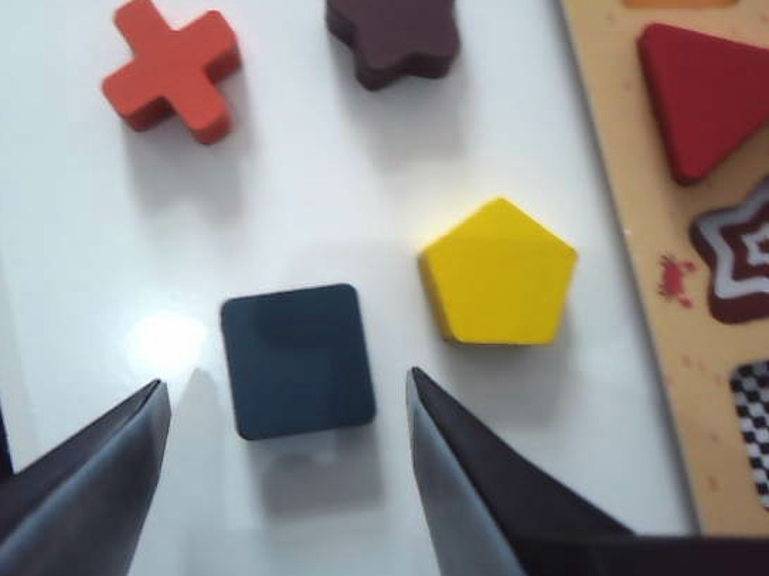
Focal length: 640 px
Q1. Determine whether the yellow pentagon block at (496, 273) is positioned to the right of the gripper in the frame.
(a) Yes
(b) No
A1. (a) Yes

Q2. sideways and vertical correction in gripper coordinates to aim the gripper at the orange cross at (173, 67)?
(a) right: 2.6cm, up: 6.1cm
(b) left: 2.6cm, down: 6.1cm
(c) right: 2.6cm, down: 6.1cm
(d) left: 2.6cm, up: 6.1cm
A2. (d) left: 2.6cm, up: 6.1cm

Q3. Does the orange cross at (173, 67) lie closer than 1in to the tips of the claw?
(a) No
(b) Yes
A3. (a) No

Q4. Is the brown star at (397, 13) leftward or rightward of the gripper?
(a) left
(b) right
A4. (b) right

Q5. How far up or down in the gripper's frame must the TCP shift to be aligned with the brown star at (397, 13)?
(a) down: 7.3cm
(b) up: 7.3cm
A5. (b) up: 7.3cm

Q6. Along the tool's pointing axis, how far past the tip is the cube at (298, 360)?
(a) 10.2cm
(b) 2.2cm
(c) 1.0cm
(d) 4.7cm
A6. (c) 1.0cm

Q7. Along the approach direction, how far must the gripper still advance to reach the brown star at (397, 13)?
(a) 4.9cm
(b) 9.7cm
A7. (a) 4.9cm

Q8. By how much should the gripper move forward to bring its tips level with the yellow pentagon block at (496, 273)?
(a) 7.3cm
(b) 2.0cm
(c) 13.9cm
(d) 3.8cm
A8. (b) 2.0cm

